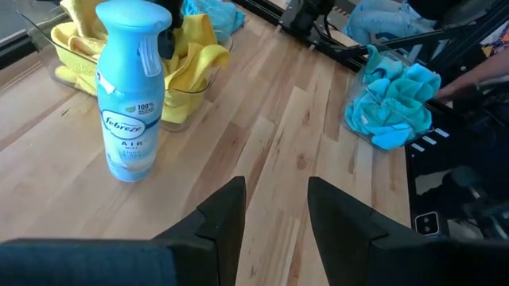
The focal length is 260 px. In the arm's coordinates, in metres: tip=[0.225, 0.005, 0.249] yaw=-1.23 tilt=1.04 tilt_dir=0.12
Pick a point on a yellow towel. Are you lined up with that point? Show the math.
Yellow towel: pixel (78, 36)
Spot straight below the gripper: (187, 285)
Error right in the image ≈ -0.201 m
Error up in the image ≈ 0.266 m
Image right, in the arm's axes = (cos(yaw), sin(yaw)) = (cos(-1.23), sin(-1.23)) = (0.334, -0.942)
Image up, in the arm's axes = (-sin(yaw), cos(yaw)) = (0.942, 0.334)
Move = error right · image right + error up · image up = -0.201 · (0.334, -0.942) + 0.266 · (0.942, 0.334) = (0.183, 0.278) m
New position = tip + move = (0.225, 0.005) + (0.183, 0.278) = (0.408, 0.283) m
Distance to move = √(0.183² + 0.278²) = 0.333 m
Lined up (within 0.02 m)? 0.333 ≥ 0.02, so no
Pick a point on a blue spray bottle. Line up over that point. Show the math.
Blue spray bottle: pixel (130, 75)
Spot straight below the gripper: (187, 285)
Error right in the image ≈ -0.093 m
Error up in the image ≈ 0.115 m
Image right, in the arm's axes = (cos(yaw), sin(yaw)) = (cos(-1.23), sin(-1.23)) = (0.334, -0.942)
Image up, in the arm's axes = (-sin(yaw), cos(yaw)) = (0.942, 0.334)
Move = error right · image right + error up · image up = -0.093 · (0.334, -0.942) + 0.115 · (0.942, 0.334) = (0.077, 0.126) m
New position = tip + move = (0.225, 0.005) + (0.077, 0.126) = (0.302, 0.131) m
Distance to move = √(0.077² + 0.126²) = 0.148 m
Lined up to begin with (within 0.02 m)? 0.148 ≥ 0.02, so no
